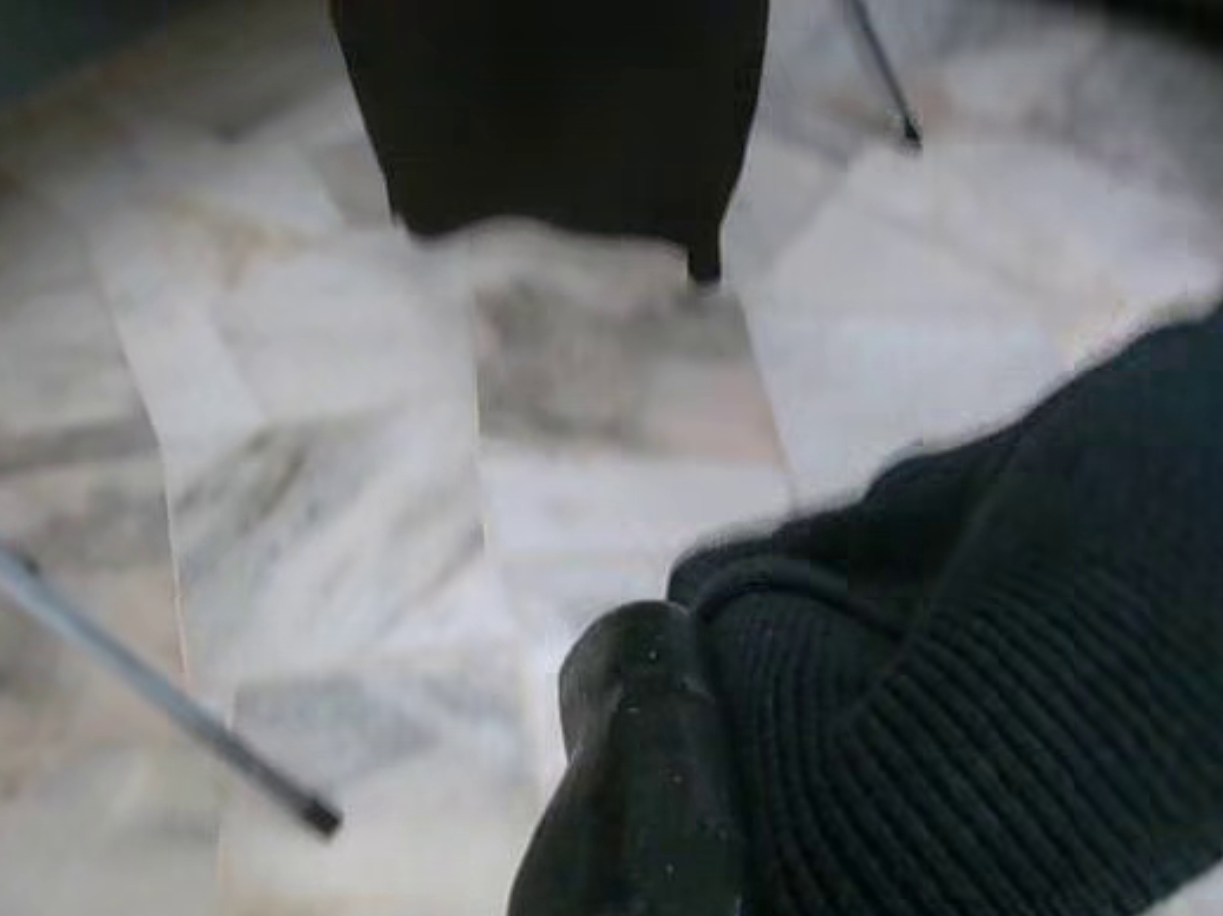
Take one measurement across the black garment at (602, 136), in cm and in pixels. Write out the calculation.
Physical size ~ 37.7 cm
Edge pixels: (371, 136), (747, 136)
Apparent size = 747 - 371 = 376 px
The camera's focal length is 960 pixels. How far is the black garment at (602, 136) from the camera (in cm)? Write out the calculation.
Depth = focal length * physical size / apparent size = 960 * 37.7 / 376 = 96.3 cm
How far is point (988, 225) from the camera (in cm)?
110.8
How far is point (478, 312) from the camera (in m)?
1.080
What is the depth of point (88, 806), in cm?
80.9
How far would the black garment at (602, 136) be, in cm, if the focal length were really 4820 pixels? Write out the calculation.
Depth = focal length * physical size / apparent size = 4820 * 37.7 / 376 = 483.3 cm
